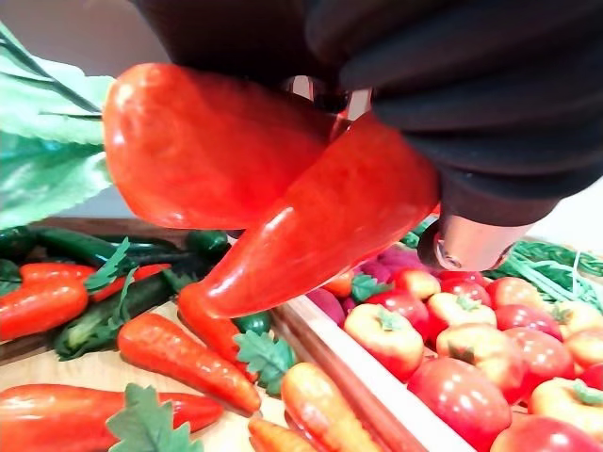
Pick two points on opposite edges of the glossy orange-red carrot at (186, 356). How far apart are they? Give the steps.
Physical size ≈ 12.4 cm
Endpoints: (121, 329), (251, 383)
Size in the image = √((251 − 121)² + (383 − 329)²) = 141 px
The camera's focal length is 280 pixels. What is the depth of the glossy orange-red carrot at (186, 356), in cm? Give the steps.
Depth = focal length × physical size ÷ size in the image = 280 × 12.4 ÷ 141 = 24.6 cm
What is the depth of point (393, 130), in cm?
8.5
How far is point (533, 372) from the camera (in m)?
0.268
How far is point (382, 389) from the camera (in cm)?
20.5
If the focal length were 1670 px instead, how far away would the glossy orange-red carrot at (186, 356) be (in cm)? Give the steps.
Depth = focal length × physical size ÷ size in the image = 1670 × 12.4 ÷ 141 = 146.9 cm
